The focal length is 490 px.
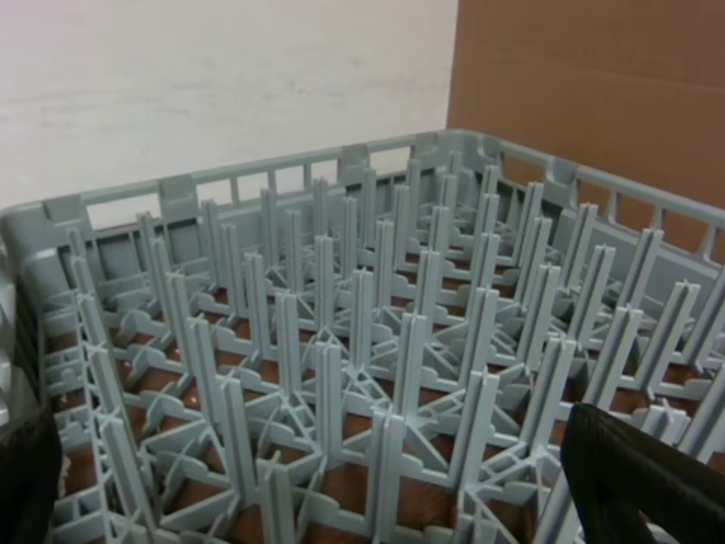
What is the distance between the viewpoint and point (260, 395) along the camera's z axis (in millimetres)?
322

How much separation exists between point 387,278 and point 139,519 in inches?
10.03

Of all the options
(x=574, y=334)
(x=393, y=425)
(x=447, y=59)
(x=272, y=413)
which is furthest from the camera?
(x=447, y=59)

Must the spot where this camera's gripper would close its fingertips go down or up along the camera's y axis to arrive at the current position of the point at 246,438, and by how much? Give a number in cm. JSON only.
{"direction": "down", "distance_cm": 5.0}

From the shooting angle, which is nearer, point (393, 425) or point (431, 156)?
point (393, 425)

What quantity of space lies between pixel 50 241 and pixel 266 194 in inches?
7.39

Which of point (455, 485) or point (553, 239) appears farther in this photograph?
point (553, 239)

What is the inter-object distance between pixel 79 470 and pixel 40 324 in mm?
153

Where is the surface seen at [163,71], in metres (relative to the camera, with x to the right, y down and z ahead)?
(-0.218, -0.220, 0.515)

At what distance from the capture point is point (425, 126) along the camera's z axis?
2.346ft

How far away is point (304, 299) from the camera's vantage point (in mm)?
415

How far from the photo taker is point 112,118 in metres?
0.51

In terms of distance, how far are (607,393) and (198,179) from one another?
14.18 inches

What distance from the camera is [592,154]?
514 millimetres

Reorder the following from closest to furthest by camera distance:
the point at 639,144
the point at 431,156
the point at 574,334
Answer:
1. the point at 574,334
2. the point at 639,144
3. the point at 431,156

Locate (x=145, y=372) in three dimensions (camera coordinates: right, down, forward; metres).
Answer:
(-0.155, 0.072, 0.337)

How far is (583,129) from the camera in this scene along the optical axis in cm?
52.0

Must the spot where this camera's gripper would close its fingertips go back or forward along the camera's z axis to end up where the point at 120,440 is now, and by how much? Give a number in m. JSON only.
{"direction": "forward", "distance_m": 0.102}

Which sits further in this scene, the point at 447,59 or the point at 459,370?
the point at 447,59

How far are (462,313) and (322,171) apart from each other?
0.21 m

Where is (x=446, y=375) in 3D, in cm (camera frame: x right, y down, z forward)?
(5.6, 7.1, 34.4)

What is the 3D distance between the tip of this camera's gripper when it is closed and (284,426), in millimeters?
202

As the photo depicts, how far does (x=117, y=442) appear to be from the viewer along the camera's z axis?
0.643 feet

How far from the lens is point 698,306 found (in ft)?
1.30

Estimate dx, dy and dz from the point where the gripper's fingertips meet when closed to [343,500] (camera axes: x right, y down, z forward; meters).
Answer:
(-0.001, 0.087, 0.166)

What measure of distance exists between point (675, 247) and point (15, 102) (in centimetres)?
62.3

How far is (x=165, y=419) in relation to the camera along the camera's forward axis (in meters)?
0.30
